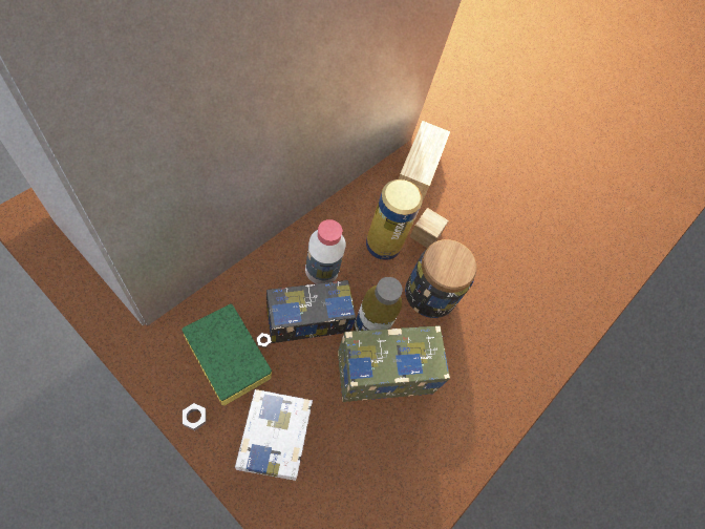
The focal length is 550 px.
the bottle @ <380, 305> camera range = 0.644 meters
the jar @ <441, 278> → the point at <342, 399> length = 0.198 meters
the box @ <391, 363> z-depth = 0.650 meters
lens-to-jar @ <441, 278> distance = 0.685 meters
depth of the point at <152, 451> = 1.321 meters
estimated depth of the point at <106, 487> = 1.275 meters
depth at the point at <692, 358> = 1.635 meters
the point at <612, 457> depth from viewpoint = 1.463 meters
